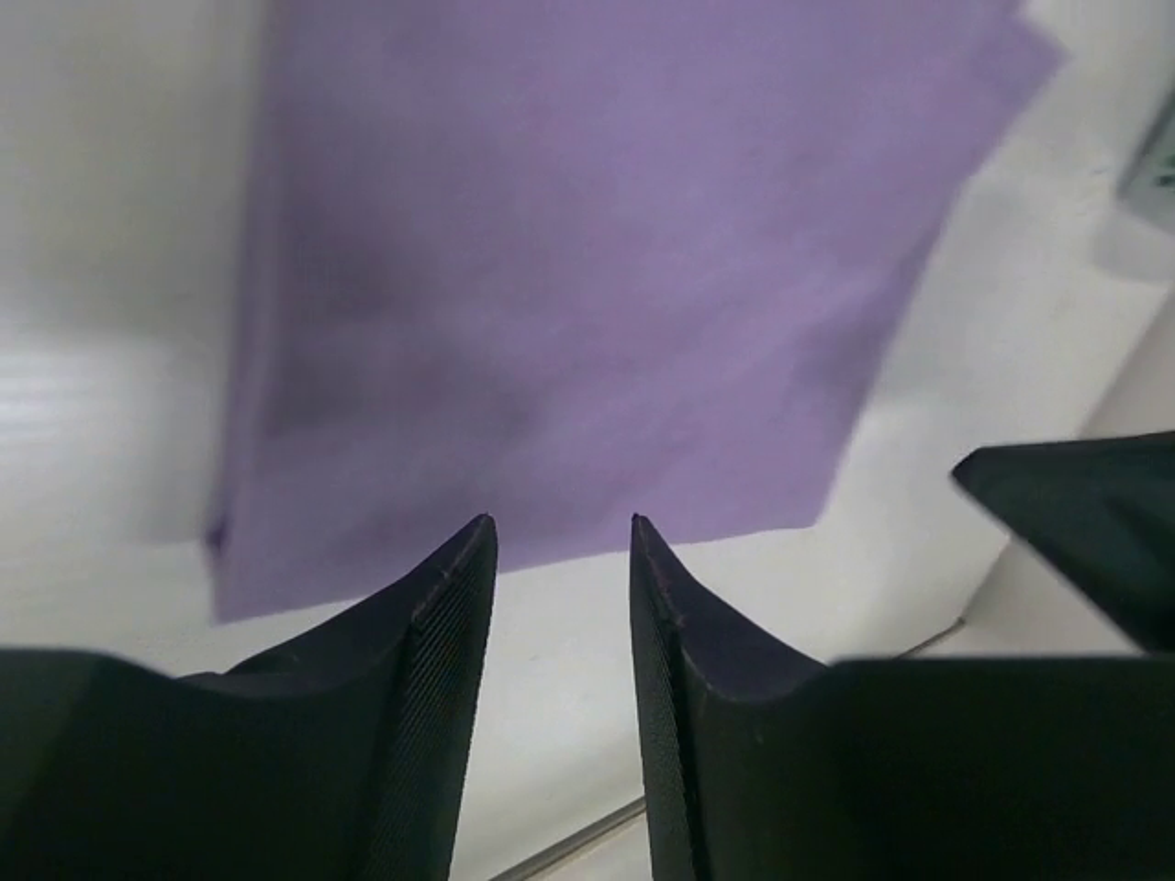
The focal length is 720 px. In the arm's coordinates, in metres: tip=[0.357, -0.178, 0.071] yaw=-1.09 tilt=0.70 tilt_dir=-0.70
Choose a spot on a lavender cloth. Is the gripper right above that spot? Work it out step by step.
Lavender cloth: at (584, 261)
Where the gripper would land: (424, 403)
Offset right in the picture ~ 0.051 m
Offset up in the picture ~ 0.026 m
Picture right, in the arm's axes = (cos(yaw), sin(yaw)) = (cos(-1.09), sin(-1.09)) = (0.462, -0.887)
Picture up, in the arm's axes = (-sin(yaw), cos(yaw)) = (0.887, 0.462)
Move = offset right * picture right + offset up * picture up = 0.051 * (0.462, -0.887) + 0.026 * (0.887, 0.462) = (0.047, -0.033) m
Target = tip + move = (0.357, -0.178) + (0.047, -0.033) = (0.404, -0.211) m
Distance to move = sqrt(0.047**2 + (-0.033)**2) = 0.057 m
Lined up (within 0.02 m)? 0.057 >= 0.02, so no
